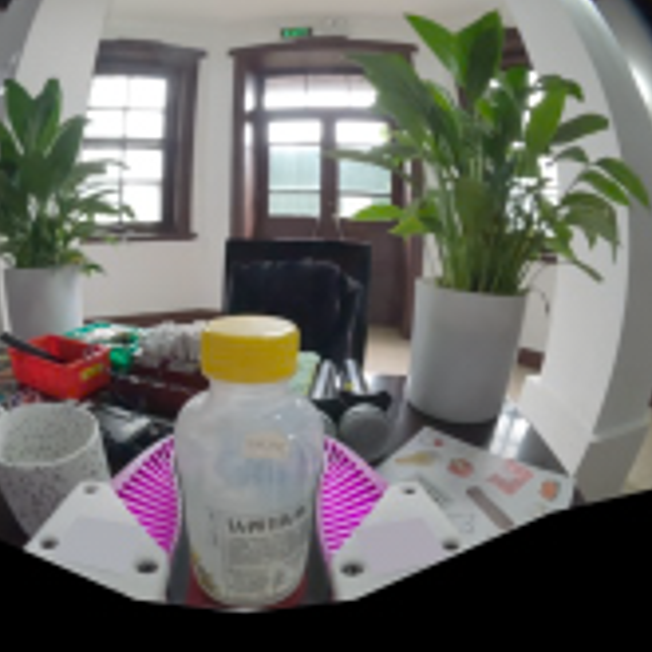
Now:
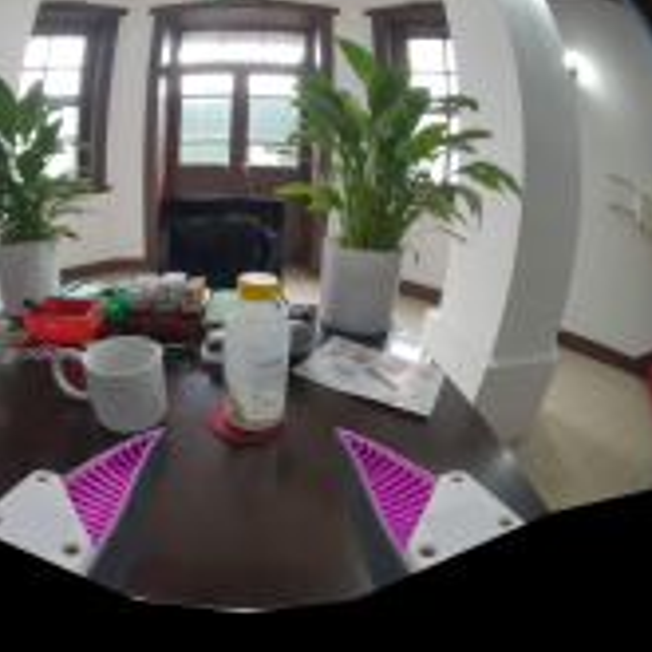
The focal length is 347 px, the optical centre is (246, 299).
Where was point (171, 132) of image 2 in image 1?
[260, 181]
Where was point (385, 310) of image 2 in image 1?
[500, 385]
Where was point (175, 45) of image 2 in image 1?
[259, 90]
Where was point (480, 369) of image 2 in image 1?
[581, 446]
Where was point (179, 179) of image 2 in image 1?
[269, 231]
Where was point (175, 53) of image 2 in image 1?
[260, 98]
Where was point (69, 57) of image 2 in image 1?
[150, 99]
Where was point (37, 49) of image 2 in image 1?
[115, 88]
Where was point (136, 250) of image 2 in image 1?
[215, 302]
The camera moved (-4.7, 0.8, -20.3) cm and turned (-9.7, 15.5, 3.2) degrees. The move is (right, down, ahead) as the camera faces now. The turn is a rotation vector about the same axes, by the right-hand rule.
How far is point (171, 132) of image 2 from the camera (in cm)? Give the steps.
In image 1: (260, 181)
Lens distortion: too large to triangulate
Estimated depth ≈ 324.7 cm
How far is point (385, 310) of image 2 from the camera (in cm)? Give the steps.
In image 1: (500, 385)
Lens distortion: too large to triangulate
Estimated depth ≈ 61.0 cm
